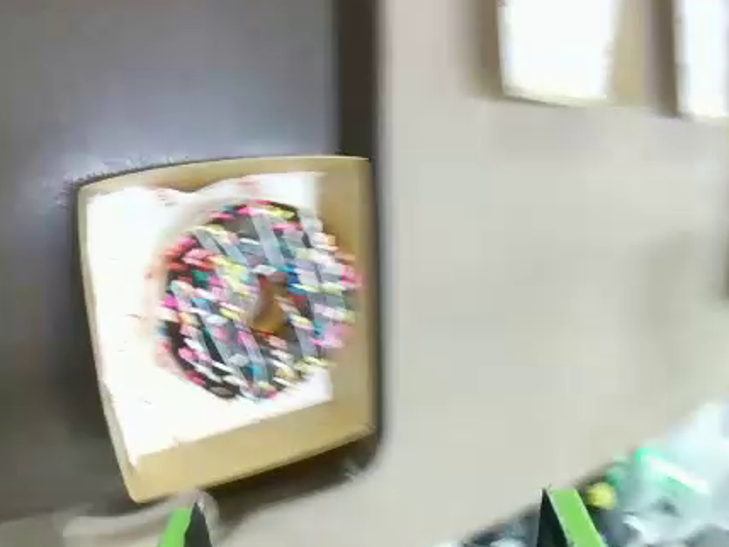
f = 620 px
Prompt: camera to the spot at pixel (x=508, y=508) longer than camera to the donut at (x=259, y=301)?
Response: Yes.

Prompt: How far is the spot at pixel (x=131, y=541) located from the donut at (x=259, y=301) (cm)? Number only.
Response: 15.4

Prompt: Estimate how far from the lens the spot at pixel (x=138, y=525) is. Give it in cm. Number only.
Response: 29.6

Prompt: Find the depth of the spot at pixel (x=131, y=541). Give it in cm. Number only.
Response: 29.4

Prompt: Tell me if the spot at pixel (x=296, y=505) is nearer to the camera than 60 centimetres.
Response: Yes.

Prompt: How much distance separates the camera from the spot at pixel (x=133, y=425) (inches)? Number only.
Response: 10.0

